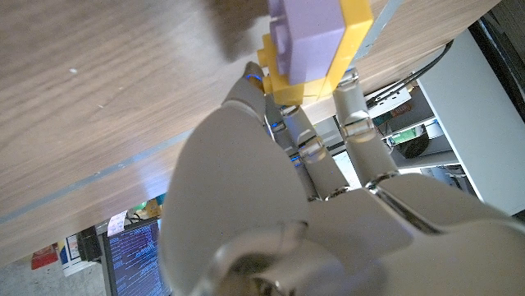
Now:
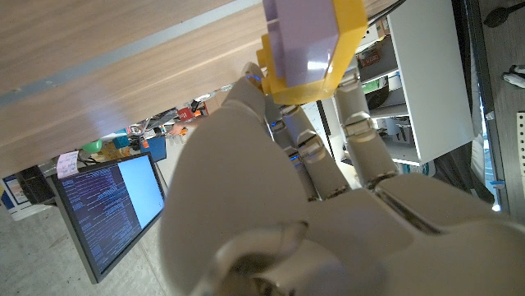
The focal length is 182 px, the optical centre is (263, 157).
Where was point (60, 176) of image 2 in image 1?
[109, 234]
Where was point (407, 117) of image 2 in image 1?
[458, 166]
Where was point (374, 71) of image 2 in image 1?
[407, 120]
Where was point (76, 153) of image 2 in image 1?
[125, 212]
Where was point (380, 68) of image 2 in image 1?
[413, 117]
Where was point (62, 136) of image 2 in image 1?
[119, 202]
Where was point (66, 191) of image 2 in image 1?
[111, 249]
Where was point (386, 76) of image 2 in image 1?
[423, 124]
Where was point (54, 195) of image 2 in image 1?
[101, 252]
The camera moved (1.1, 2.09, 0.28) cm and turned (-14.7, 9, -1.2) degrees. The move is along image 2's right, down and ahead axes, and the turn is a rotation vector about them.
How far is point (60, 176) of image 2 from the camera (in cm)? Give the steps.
Match in image 1: (109, 234)
Lens distortion: small, but non-square pixels can throw off triangulation
Estimated depth ≈ 59.7 cm
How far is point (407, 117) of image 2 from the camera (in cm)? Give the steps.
Match in image 1: (458, 166)
Lens distortion: small
With the camera's turn undone = (458, 166) rotated by (14.7, -9, 1.2) degrees = (408, 124)
Disparity in y = 124 - 117 = 7 px, too small to triangulate
Estimated depth ≈ 137.1 cm
